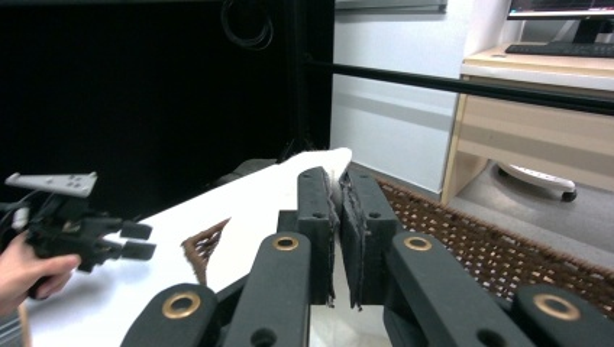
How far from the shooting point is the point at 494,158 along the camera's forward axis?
138.7cm

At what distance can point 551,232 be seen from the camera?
1.396 metres

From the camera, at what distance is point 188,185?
132.6 centimetres

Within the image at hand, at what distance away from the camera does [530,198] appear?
5.345 ft

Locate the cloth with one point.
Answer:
(323, 159)

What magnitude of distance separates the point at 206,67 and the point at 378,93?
0.869m

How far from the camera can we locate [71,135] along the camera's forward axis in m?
0.944

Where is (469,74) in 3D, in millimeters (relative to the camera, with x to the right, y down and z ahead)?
(656, -397, 1256)

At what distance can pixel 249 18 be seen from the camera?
4.254 feet

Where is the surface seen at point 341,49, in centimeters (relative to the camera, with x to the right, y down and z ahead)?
(18.4, -65.8, 167.5)

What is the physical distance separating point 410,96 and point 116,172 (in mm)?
1294

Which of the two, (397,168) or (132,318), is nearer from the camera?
(132,318)

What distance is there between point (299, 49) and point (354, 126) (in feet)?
1.791

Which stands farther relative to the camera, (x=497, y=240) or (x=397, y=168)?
(x=397, y=168)

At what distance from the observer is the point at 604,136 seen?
109.7 centimetres

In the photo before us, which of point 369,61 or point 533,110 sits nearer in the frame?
point 533,110

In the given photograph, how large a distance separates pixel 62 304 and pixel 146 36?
2.915 feet

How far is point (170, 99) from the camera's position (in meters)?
1.146
